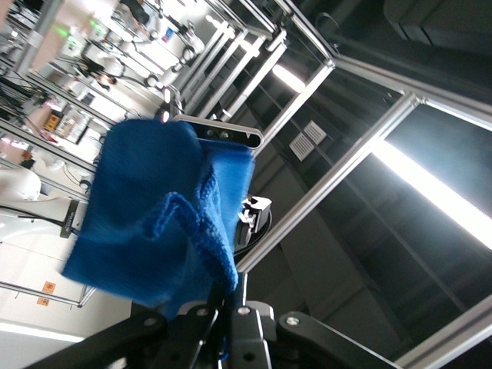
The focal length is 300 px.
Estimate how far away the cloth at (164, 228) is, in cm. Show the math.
Actual size ≈ 9.9 cm
Opposite edges: (141, 303), (195, 135)
Size in the image = sqrt((195 - 141)^2 + (303 - 135)^2) = 176 px
Distance = focal length * actual size / size in the image = 300 * 9.9 / 176 = 16.9 cm
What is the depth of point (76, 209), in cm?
82.5
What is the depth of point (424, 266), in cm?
212.6
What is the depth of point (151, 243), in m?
0.159
